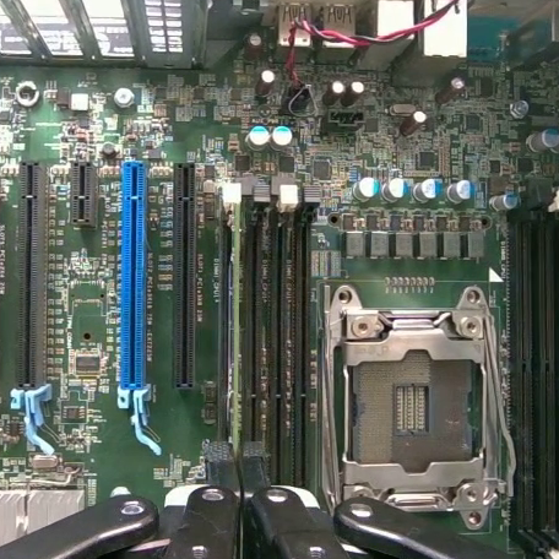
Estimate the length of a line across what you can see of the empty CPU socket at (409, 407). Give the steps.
True size ≈ 6.6 cm
Opposite edges: (342, 407), (494, 407)
Apparent size = 494 - 342 = 152 px
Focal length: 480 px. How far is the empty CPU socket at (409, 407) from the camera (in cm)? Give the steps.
Distance = focal length · true size / apparent size = 480 · 6.6 / 152 = 20.8 cm
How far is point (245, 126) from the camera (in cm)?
20.4
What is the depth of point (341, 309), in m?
0.202
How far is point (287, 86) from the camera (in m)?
0.204
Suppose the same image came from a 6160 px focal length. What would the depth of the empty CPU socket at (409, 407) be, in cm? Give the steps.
Distance = focal length · true size / apparent size = 6160 · 6.6 / 152 = 267.5 cm
